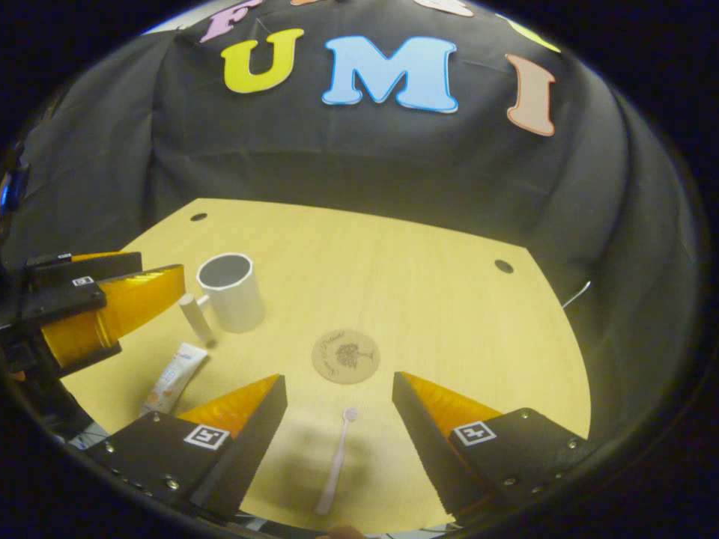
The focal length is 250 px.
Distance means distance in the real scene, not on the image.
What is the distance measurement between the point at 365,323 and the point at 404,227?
38.9 cm

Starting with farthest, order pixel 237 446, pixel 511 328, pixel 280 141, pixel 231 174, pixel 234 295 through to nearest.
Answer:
pixel 231 174, pixel 280 141, pixel 511 328, pixel 234 295, pixel 237 446

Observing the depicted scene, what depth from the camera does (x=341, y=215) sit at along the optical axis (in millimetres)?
677

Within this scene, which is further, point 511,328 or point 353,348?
point 511,328

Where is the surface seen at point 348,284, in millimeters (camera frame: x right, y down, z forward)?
(-19, 30, 427)

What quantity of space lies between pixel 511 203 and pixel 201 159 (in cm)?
108.8

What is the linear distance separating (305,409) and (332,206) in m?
0.66

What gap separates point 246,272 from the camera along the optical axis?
29.8 centimetres

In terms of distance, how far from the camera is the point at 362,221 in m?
0.66

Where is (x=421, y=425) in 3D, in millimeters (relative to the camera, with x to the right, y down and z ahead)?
(32, 84, 90)

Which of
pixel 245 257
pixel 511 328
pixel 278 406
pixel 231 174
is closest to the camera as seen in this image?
pixel 278 406

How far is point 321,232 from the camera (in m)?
0.58

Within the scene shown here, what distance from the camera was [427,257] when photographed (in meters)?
0.53

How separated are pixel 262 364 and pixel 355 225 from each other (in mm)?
467

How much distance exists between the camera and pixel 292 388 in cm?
24.5

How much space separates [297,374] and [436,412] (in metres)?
0.21

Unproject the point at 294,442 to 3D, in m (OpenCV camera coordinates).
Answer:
(-0.065, 0.211, 0.187)

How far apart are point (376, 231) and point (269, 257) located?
0.28 m

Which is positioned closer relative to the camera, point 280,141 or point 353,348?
point 353,348

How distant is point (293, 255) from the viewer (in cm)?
48.6

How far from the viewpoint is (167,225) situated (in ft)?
1.79

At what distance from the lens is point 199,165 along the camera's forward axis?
71.8 cm

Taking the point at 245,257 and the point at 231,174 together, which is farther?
the point at 231,174
